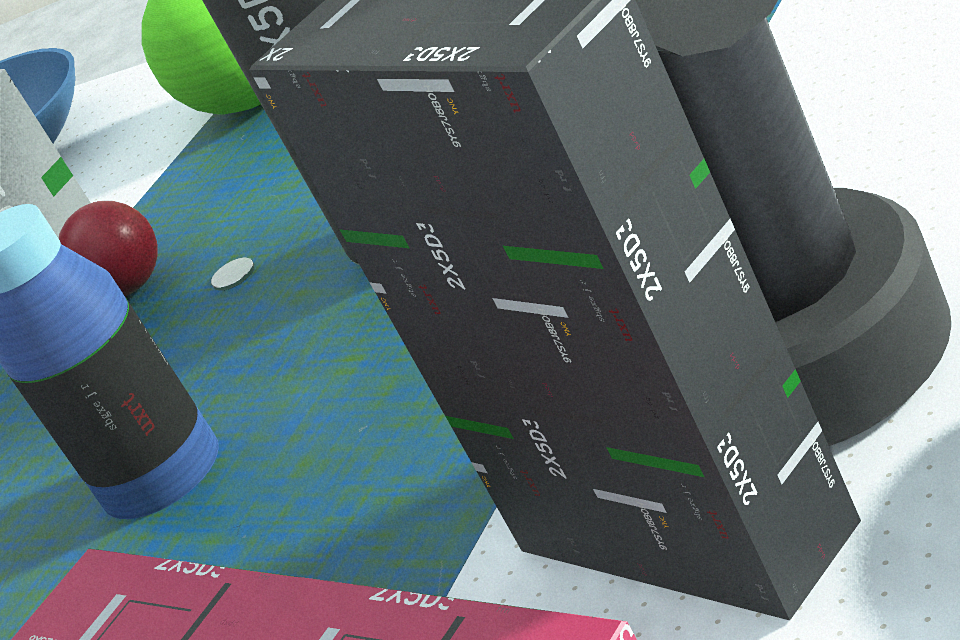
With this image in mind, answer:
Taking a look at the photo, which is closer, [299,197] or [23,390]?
[23,390]

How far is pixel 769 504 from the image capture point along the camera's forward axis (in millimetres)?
459

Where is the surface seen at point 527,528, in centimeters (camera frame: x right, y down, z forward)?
(1.3, 5.7, 52.4)

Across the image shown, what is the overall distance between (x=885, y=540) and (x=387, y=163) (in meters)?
0.158

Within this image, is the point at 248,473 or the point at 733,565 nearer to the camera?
the point at 733,565

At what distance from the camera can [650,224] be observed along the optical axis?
0.419m

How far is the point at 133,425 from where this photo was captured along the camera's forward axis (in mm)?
619

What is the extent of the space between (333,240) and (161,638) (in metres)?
0.254

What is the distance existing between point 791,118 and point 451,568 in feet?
0.525

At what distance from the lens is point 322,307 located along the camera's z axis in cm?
69.8

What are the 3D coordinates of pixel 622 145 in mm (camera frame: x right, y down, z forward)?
(31, -37, 410)

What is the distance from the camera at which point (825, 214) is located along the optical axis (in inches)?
19.92

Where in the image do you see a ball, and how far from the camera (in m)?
(113, 241), 0.750 m

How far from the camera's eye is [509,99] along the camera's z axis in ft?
1.305

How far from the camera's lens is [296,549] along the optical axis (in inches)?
22.99

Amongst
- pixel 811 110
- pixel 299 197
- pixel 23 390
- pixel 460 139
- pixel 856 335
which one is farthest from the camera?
pixel 299 197

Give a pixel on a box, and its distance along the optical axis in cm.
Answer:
(568, 286), 43.1 cm

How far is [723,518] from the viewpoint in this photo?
1.499ft

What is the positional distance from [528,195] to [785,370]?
0.279ft
